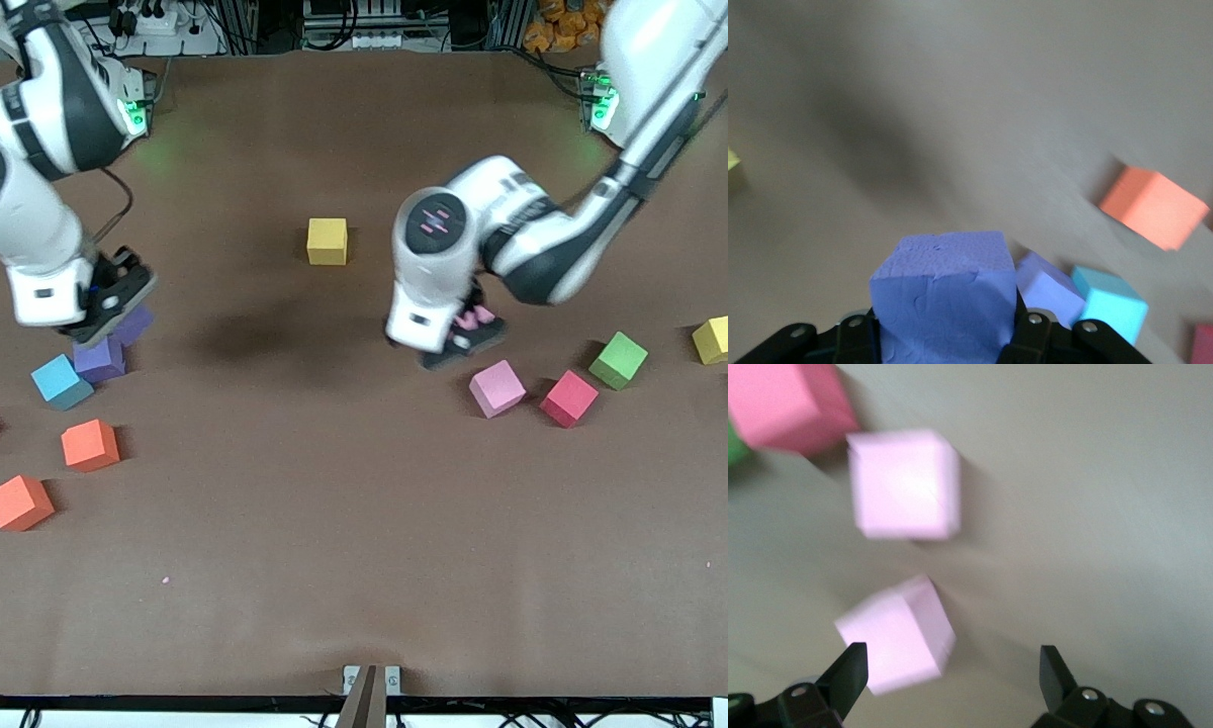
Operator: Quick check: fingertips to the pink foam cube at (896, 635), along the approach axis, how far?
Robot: 5.0 cm
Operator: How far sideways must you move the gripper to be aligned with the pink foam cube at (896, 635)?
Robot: left: 4.6 cm
